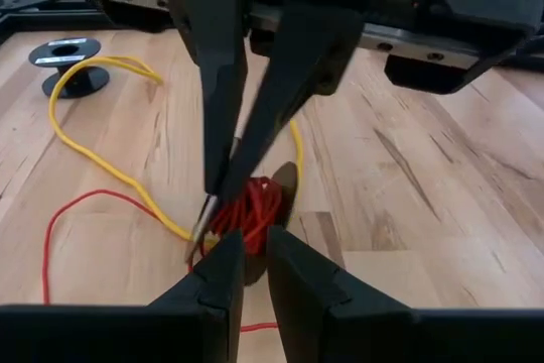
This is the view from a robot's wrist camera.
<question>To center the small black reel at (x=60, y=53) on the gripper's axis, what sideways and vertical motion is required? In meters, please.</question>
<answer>0.175 m to the left / 0.067 m up</answer>
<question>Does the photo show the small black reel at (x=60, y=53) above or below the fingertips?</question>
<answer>above</answer>
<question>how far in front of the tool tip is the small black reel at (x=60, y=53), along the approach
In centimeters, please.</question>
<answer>24.5 cm</answer>
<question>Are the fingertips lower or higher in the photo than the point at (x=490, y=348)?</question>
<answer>higher</answer>
